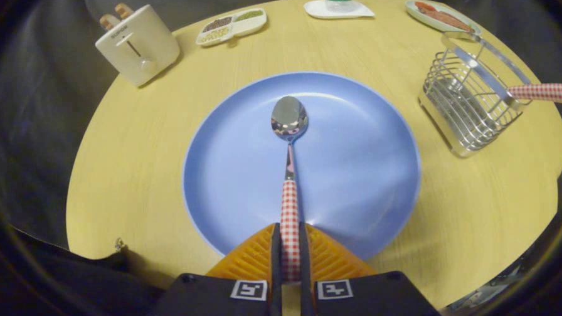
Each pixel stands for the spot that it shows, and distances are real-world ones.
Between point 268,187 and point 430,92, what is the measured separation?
0.633ft

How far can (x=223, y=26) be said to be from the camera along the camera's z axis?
0.352 metres

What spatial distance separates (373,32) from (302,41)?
0.436 feet

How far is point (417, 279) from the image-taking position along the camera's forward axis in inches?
4.28

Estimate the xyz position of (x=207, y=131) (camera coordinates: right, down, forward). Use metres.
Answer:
(-0.074, -0.029, 0.198)

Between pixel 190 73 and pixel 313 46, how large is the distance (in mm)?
218

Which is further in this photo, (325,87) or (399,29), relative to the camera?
(399,29)

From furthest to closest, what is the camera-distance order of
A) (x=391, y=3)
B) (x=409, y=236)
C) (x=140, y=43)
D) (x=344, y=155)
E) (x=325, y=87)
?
(x=391, y=3), (x=140, y=43), (x=325, y=87), (x=344, y=155), (x=409, y=236)

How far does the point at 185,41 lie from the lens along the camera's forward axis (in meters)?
0.411

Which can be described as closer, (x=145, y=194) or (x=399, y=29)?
(x=145, y=194)

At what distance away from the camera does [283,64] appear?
0.867ft

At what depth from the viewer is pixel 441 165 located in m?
0.154

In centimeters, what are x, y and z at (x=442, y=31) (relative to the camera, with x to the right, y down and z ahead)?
(33.6, -29.8, 24.2)

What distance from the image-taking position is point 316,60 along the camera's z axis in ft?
0.837

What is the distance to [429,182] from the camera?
0.150 m

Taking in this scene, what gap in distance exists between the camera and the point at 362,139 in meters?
0.176

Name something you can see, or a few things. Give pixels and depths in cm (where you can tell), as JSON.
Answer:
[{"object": "blue plate", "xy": [363, 163], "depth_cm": 16.7}, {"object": "round wooden table", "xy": [137, 163], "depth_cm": 23.5}, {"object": "spoon", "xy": [288, 163], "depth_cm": 17.7}, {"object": "fork", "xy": [542, 93]}, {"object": "wire cutlery holder", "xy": [467, 99]}, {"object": "white toaster", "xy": [137, 44], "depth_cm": 24.7}]

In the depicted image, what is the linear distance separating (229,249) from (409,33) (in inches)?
17.77
